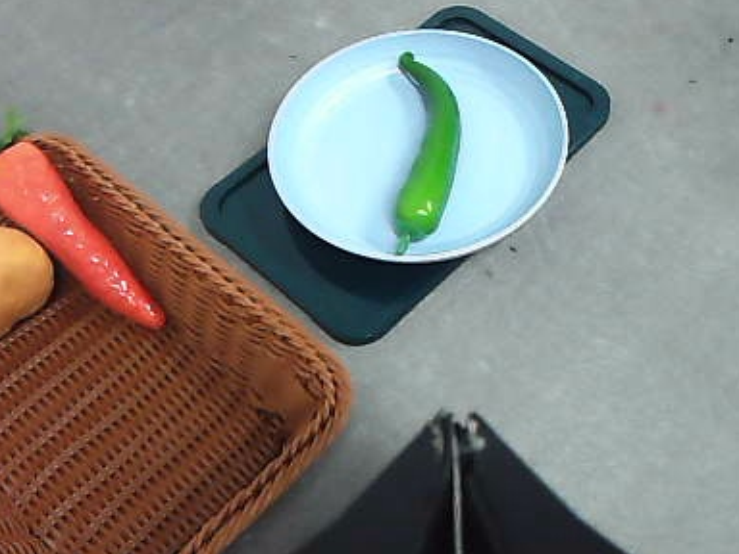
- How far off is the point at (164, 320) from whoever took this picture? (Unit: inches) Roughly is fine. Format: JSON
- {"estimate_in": 21}
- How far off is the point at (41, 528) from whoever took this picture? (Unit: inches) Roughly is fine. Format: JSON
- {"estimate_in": 19}
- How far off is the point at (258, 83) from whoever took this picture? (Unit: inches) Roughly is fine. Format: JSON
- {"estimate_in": 26}
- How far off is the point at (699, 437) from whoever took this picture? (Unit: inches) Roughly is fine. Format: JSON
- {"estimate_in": 19}
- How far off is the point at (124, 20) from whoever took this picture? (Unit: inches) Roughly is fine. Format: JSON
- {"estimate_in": 28}
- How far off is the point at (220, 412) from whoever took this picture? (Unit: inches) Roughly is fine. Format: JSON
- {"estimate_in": 20}
